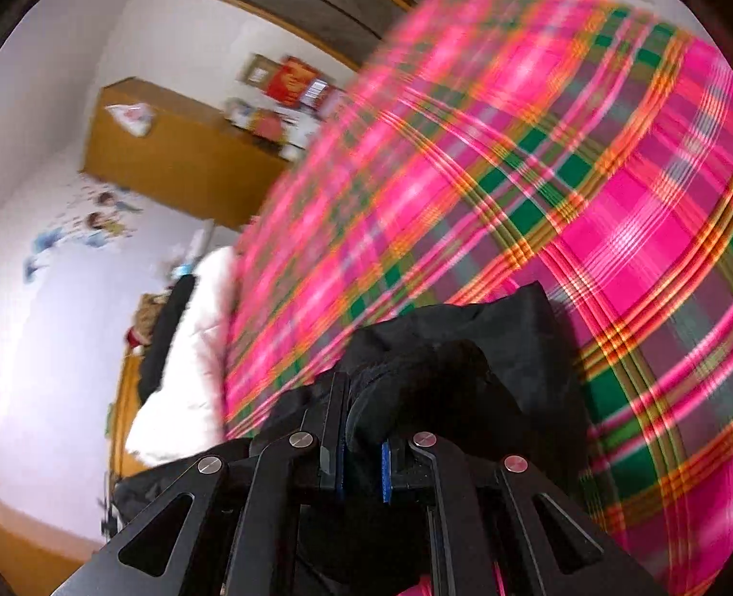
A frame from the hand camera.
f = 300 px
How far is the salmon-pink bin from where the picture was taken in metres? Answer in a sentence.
The camera can't see the salmon-pink bin from here.

